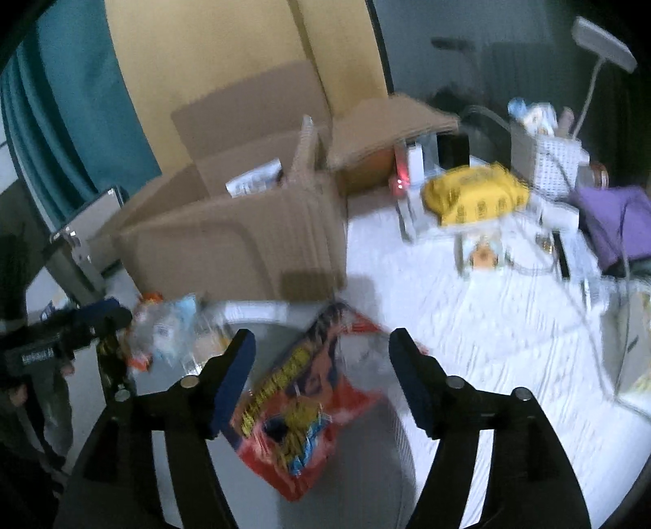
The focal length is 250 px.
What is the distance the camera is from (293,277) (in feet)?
0.728

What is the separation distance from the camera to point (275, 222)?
191 millimetres

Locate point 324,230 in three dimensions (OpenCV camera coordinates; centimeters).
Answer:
(0.2, -2.9, 19.7)

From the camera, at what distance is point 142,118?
0.317 meters

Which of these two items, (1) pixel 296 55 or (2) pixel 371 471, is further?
(1) pixel 296 55

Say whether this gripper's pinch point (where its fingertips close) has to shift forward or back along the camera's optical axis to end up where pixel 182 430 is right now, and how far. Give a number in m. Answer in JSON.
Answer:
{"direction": "back", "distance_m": 0.080}

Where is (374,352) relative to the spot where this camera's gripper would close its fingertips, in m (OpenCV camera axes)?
(0.034, 0.020, 0.029)

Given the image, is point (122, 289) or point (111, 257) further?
point (111, 257)

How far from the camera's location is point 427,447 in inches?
4.96

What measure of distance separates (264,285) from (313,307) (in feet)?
0.174

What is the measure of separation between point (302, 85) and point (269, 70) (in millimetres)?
56

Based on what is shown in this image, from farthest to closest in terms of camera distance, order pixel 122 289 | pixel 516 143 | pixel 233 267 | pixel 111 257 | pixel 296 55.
pixel 111 257 > pixel 122 289 > pixel 296 55 > pixel 516 143 > pixel 233 267

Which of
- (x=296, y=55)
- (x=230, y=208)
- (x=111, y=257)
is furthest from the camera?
(x=111, y=257)

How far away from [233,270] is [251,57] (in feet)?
1.189

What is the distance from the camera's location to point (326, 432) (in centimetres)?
12.2

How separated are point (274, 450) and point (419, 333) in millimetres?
146

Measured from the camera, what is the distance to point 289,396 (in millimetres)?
150

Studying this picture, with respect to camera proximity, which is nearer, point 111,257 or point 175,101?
point 175,101

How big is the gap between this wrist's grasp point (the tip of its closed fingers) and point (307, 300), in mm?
110

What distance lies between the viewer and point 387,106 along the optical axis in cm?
25.3

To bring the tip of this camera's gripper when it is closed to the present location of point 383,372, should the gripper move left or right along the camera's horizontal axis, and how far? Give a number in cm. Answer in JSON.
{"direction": "right", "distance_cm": 3.8}

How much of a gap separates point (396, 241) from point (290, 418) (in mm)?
232

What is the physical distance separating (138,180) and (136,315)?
386mm

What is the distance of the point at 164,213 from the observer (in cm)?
32.7

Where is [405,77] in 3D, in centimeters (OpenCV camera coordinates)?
(20.8, -47.2, 46.5)

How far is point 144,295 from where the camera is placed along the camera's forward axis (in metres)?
0.266

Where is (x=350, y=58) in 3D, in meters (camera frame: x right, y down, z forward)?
(0.038, -0.282, 0.250)
